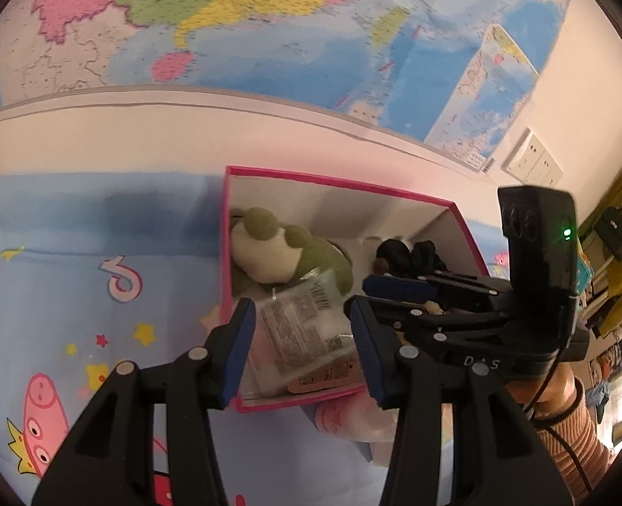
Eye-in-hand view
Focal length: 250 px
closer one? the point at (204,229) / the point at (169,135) The point at (169,135).
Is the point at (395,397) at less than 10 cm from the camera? Yes.
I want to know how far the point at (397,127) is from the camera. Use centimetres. About 23.3 cm.
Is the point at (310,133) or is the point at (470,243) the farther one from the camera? The point at (470,243).
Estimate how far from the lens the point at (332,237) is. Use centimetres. About 30.5 cm.
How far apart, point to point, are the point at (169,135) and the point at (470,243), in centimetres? About 35.3 cm.
